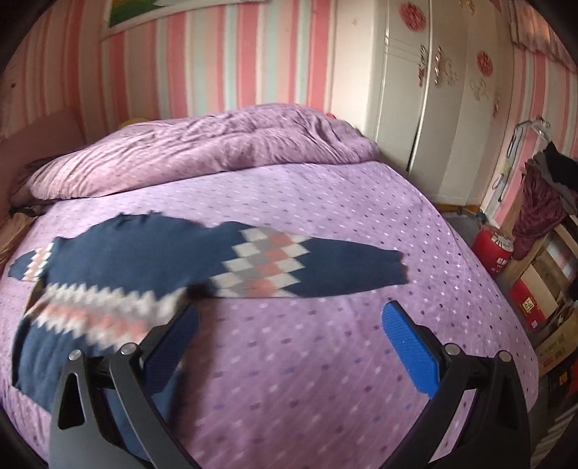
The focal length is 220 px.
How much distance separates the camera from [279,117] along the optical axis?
0.922 m

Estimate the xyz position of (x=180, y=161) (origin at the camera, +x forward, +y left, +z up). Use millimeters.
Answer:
(711, 400, 279)

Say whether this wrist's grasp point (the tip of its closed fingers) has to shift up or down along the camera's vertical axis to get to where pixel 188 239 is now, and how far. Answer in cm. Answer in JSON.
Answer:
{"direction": "up", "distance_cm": 3.3}

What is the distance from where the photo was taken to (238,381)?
0.259 metres

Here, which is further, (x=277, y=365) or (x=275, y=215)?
(x=275, y=215)

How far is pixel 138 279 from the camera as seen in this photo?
14.89 inches

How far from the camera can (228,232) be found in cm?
48.4

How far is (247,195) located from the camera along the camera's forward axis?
649 millimetres

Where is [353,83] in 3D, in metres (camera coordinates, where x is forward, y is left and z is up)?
(1.098, -0.392, 0.950)

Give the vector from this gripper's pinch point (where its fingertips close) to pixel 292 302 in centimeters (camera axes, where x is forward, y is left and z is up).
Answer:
(24.8, -0.3, -7.7)

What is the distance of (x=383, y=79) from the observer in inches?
35.30

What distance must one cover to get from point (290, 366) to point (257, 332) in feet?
0.256

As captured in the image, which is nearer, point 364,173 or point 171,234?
point 171,234

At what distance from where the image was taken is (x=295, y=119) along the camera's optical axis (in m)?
0.935

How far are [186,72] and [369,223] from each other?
63.55 inches

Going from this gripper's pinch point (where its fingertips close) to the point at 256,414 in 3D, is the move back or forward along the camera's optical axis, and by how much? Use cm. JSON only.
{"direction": "forward", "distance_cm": 9.0}

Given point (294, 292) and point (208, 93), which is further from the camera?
point (208, 93)

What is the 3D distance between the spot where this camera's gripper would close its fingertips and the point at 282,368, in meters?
0.212

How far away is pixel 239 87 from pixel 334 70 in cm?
72.0

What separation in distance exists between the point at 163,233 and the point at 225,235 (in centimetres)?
17.2

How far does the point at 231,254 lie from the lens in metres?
0.447

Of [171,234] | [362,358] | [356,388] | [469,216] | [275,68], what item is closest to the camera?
[356,388]

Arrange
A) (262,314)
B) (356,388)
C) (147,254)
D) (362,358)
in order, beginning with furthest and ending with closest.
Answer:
(147,254) → (262,314) → (362,358) → (356,388)

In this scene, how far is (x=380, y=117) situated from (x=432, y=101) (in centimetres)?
40.0

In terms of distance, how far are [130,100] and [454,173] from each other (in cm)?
260.2

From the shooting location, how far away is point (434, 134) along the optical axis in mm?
1109

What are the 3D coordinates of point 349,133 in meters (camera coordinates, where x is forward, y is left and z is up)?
(0.999, -0.298, 0.520)
